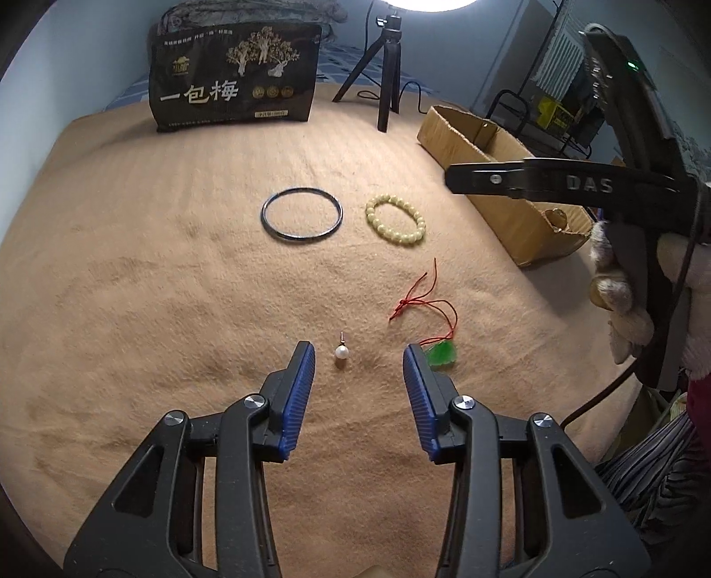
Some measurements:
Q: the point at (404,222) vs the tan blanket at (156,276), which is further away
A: Comparing how far the point at (404,222) and the tan blanket at (156,276) are from the camera, the farther is the point at (404,222).
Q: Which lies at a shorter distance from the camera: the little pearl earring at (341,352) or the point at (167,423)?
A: Comparing the little pearl earring at (341,352) with the point at (167,423), the nearer to the camera is the point at (167,423).
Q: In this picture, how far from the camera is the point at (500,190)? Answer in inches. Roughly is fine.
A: The point at (500,190) sits 5 in from the camera.
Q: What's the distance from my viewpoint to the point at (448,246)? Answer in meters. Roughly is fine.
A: The z-distance from the camera to the point at (448,246) is 0.25 m.
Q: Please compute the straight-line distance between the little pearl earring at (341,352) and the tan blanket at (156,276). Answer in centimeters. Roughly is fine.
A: Measured in 3D, the distance from the little pearl earring at (341,352) to the tan blanket at (156,276) is 15 cm.
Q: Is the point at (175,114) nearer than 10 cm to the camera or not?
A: no
